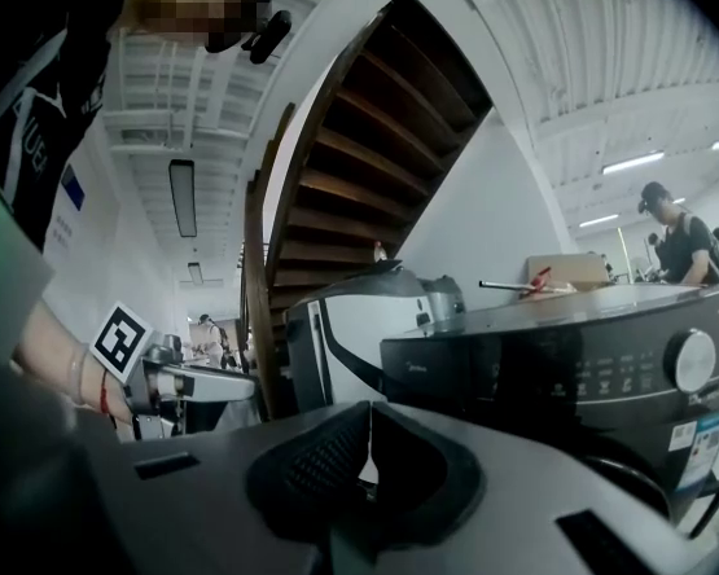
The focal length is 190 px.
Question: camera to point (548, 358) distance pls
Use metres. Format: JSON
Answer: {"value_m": 0.16}

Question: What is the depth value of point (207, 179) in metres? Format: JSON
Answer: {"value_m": 1.76}

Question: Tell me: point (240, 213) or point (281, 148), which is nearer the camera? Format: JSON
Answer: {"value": "point (281, 148)"}

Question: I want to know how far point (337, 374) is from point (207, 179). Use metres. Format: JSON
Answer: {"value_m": 2.46}

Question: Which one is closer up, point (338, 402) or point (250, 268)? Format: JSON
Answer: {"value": "point (338, 402)"}

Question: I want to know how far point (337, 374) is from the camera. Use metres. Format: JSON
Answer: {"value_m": 0.70}

